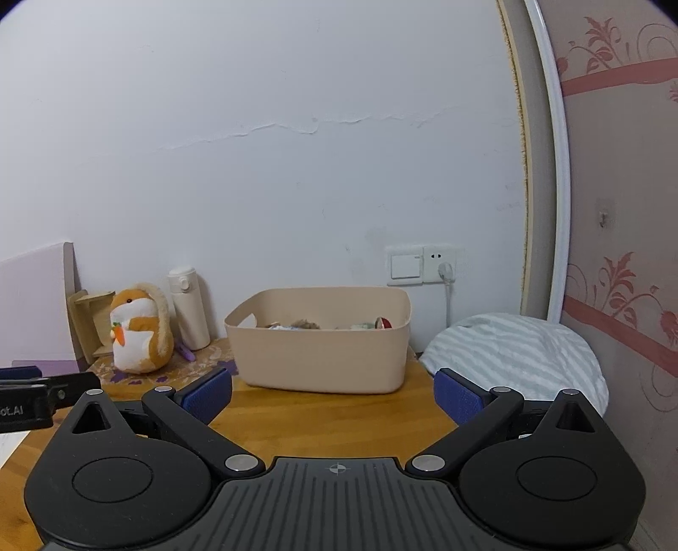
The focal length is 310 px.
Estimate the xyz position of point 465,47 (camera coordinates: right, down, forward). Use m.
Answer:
(0.314, -0.610, 0.544)

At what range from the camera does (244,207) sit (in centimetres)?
63.0

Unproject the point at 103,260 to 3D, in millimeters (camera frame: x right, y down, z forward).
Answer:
(-568, -92, 619)

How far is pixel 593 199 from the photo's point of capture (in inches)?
18.99

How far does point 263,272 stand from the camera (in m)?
0.68

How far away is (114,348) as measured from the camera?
50.4 cm

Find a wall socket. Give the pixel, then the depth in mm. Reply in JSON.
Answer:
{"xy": [434, 262], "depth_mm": 707}

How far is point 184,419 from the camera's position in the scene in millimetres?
71

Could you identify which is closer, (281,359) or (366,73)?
(281,359)

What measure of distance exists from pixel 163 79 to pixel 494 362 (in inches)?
35.21

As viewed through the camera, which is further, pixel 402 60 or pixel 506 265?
pixel 506 265

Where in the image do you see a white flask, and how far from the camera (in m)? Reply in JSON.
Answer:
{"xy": [188, 307], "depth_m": 0.613}

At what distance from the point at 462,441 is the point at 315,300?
0.57m

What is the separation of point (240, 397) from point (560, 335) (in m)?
0.61

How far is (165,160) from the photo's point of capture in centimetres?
57.3

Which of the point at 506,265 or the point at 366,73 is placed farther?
the point at 506,265

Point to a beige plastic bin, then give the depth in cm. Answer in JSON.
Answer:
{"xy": [321, 352], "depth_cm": 44.1}

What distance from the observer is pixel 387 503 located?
47mm

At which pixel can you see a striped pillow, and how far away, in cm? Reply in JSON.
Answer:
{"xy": [521, 356], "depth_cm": 45.8}

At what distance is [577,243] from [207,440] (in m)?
0.77

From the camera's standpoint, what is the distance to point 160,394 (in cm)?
8.3
